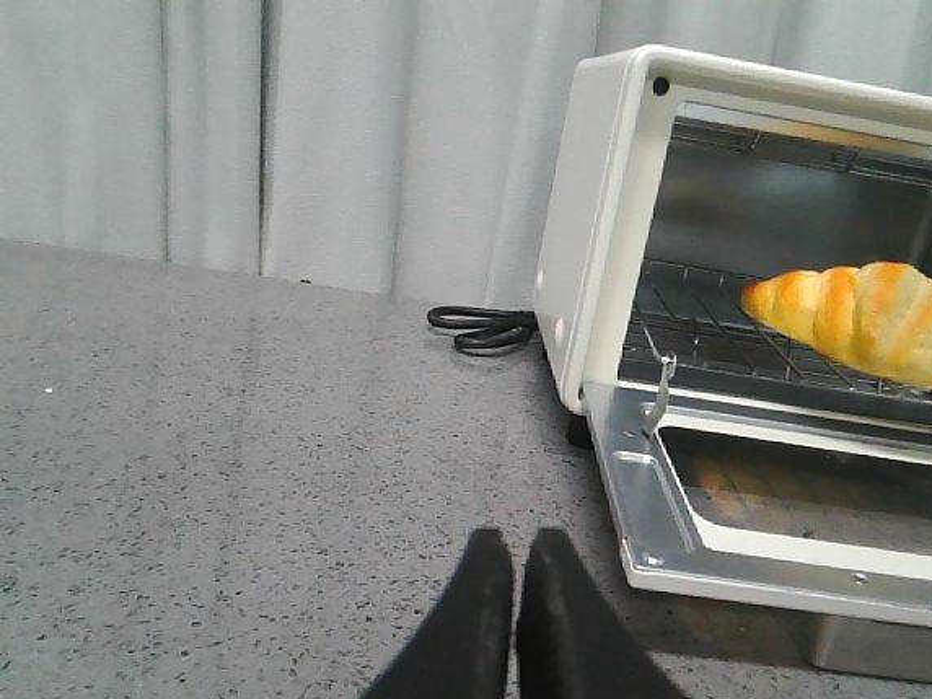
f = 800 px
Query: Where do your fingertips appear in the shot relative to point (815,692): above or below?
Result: Above.
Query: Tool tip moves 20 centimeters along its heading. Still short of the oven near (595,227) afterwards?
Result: Yes.
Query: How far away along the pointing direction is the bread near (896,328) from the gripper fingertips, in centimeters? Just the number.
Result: 25.7
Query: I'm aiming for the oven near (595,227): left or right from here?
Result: right
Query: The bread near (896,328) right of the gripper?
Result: Yes.
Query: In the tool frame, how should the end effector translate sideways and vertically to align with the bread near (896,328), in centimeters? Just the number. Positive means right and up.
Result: 17.8, -4.7
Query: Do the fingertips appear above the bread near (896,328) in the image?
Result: No.
